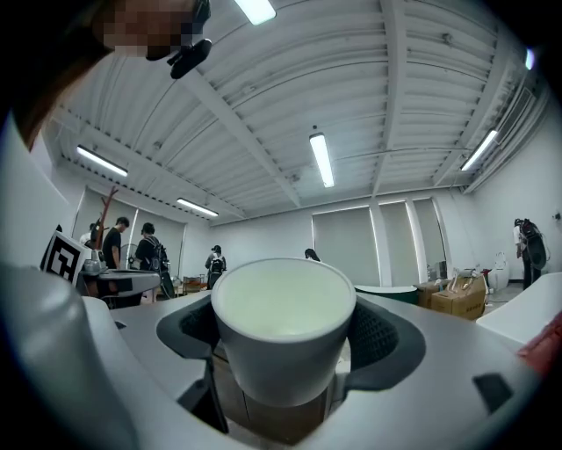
Measured from the camera, the point at (345, 174) is 2.76 meters away.
The camera is separated from the point at (384, 241) by 2.92 meters.
The distance between the camera and the point at (374, 124) comes out to 1.51 meters.
The nearer to the camera, of the point at (299, 105) and the point at (205, 271), is the point at (299, 105).
Relative to the camera, the point at (256, 184) sits at a depth of 3.13 meters.
The depth of the point at (267, 155) is 2.20 meters.
From the point at (205, 271) to the point at (256, 184) it is 4.40 meters.
